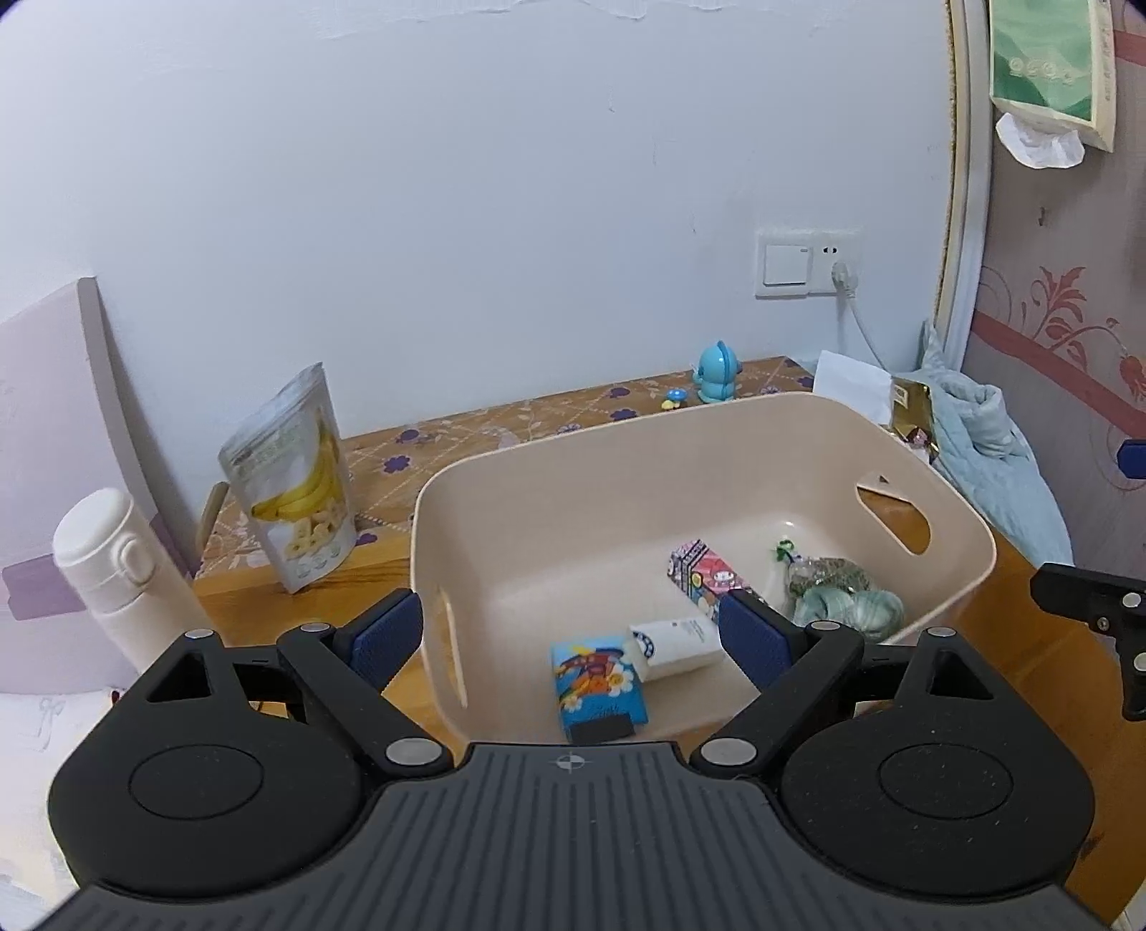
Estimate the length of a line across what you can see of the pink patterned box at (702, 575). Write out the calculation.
Physical size ≈ 3.5 cm
Opposite edges: (686, 594), (720, 557)
Apparent size = √((720 - 686)² + (594 - 557)²) = 50 px
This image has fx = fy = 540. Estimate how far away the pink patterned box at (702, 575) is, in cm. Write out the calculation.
Depth = focal length × physical size / apparent size = 540 × 3.5 / 50 = 37.8 cm
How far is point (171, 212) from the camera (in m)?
0.392
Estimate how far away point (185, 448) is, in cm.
53.5
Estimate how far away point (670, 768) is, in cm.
5.8
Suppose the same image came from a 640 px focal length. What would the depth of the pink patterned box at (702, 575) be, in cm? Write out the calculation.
Depth = focal length × physical size / apparent size = 640 × 3.5 / 50 = 44.8 cm
